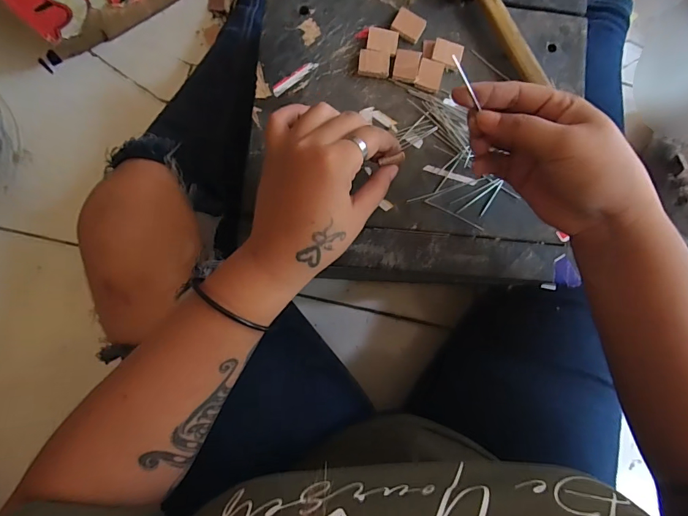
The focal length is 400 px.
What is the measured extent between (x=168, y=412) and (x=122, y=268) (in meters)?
0.153

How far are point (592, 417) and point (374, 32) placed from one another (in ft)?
1.295

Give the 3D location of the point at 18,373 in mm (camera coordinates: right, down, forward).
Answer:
(-383, 137, 495)

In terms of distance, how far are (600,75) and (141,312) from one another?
596mm

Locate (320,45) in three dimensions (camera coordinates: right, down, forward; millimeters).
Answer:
(-19, -174, 330)

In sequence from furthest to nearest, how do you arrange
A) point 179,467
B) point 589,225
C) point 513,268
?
point 513,268 > point 179,467 > point 589,225

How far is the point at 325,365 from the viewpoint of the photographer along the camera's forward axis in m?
0.418

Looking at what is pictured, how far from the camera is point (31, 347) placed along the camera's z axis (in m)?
0.502

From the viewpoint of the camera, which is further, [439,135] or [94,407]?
[439,135]

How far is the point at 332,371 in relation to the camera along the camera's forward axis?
421 millimetres

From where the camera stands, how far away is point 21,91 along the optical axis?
513 millimetres

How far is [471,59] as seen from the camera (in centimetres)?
33.4

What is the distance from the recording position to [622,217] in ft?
0.730

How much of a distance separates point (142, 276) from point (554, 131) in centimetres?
32.6

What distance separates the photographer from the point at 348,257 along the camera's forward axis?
1.022 ft

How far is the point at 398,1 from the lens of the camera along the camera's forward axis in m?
0.335

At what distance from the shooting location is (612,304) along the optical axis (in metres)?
0.246

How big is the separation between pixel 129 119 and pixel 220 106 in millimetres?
160

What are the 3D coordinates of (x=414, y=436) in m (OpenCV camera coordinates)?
(0.059, 0.148, 0.329)

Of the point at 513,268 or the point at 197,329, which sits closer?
the point at 197,329

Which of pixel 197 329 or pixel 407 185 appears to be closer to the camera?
pixel 197 329

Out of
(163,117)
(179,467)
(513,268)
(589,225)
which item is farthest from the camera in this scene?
(163,117)
